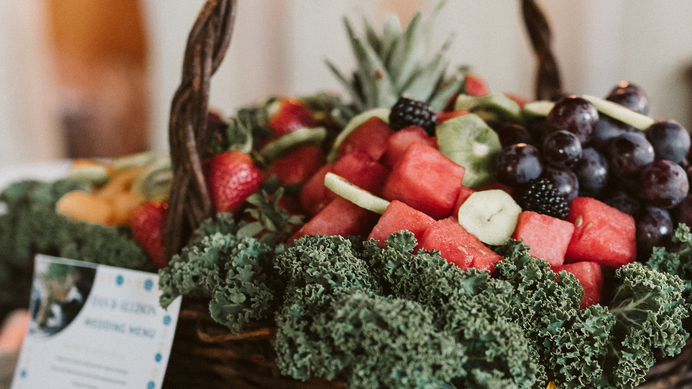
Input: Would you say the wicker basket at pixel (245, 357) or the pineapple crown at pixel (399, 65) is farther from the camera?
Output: The pineapple crown
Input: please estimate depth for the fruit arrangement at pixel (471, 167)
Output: 39.7 inches
